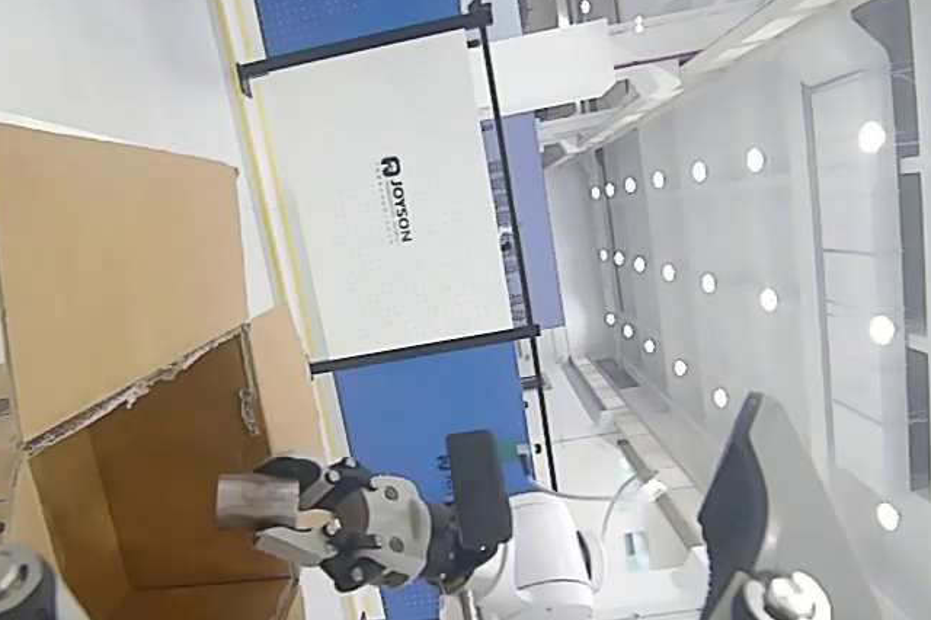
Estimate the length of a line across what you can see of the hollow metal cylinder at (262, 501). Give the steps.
Physical size ~ 5.3 cm
Endpoints: (216, 501), (298, 501)
Size in the image = 298 - 216 = 82 px
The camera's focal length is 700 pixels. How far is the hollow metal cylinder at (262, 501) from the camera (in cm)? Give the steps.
Depth = focal length * physical size / size in the image = 700 * 5.3 / 82 = 45.2 cm
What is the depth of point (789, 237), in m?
5.702
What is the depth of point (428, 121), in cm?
259.4
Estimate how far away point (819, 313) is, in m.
5.521
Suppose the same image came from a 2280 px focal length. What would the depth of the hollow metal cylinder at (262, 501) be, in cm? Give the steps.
Depth = focal length * physical size / size in the image = 2280 * 5.3 / 82 = 147.4 cm
